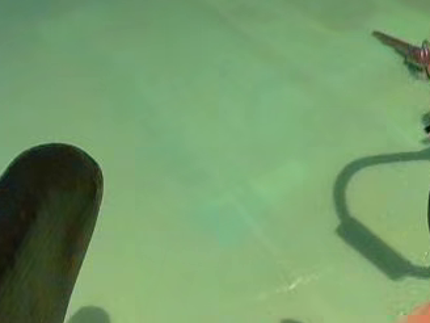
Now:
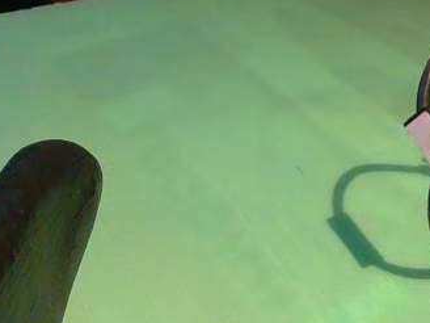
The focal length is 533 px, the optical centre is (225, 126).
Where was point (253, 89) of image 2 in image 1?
[190, 6]
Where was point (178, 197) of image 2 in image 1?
[111, 102]
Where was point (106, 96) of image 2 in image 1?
[45, 18]
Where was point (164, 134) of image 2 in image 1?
[100, 49]
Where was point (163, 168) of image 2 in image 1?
[97, 78]
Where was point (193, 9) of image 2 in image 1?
out of view
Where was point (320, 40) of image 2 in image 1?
out of view
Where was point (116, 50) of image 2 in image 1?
out of view
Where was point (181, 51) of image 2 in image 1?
out of view
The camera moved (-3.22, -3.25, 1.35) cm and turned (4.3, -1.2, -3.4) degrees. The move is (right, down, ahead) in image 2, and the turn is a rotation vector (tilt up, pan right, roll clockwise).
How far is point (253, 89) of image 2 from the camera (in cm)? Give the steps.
Match in image 1: (190, 6)
Lens distortion: small
Without the rotation = (190, 6) rotated by (-4.3, 1.2, 3.4) degrees = (207, 46)
Disparity in x = 207 - 253 = -46 px
Pixels from centre = 207 - 225 = -18 px
Depth = (focal length * move right - pixels from centre * move ahead) / disparity = (533 * (-3.22) - (-18) * 1.35) / (-46) = (-1716.26 - (-24.3)) / (-46) = -1691.96 / (-46) = 36.8 cm
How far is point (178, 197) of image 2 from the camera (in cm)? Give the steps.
Match in image 1: (111, 102)
Lens distortion: small
Without the rotation = (111, 102) rotated by (-4.3, 1.2, 3.4) degrees = (123, 136)
Disparity in y = 136 - 197 = -61 px
Pixels from centre = 136 - 126 = 10 px
Depth = (focal length * move down - pixels from centre * move ahead) / disparity = (533 * (-3.25) - 10 * 1.35) / (-61) = (-1732.25 - 13.5) / (-61) = -1745.75 / (-61) = 28.6 cm
